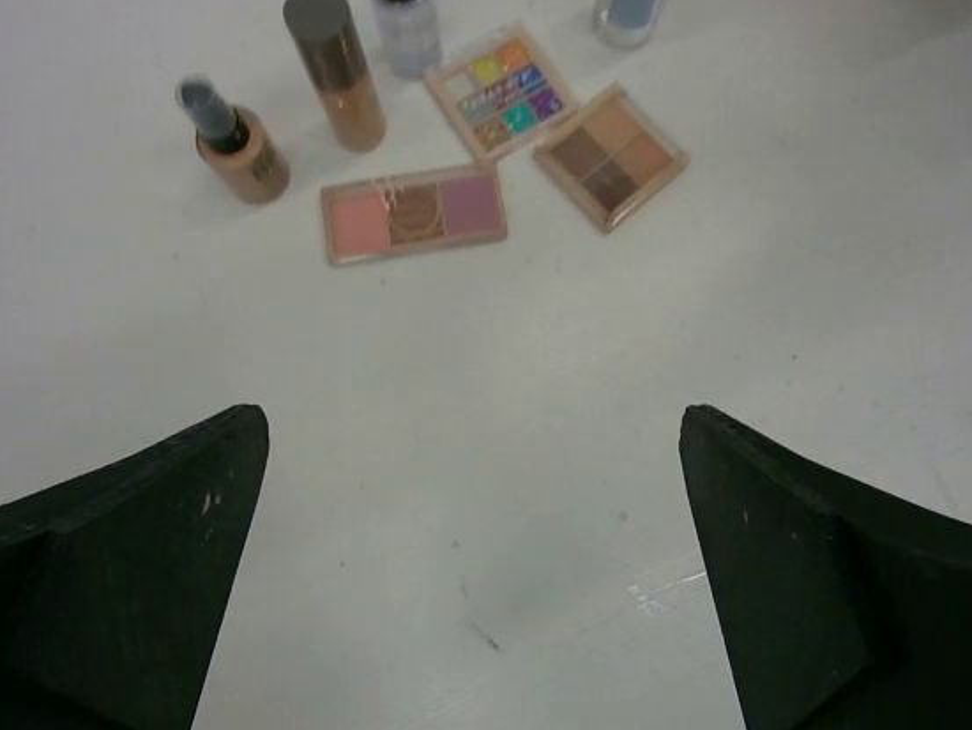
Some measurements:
Q: If this camera image were flipped horizontally once, which side of the brown palette located at (608, 156) would the taller tan bottle located at (318, 15) be on: right or left?
A: right
Q: If a scanner moves across this frame right to left, which of the multicoloured palette located at (502, 94) or the taller tan bottle located at (318, 15) gets scanned earlier?
A: the multicoloured palette
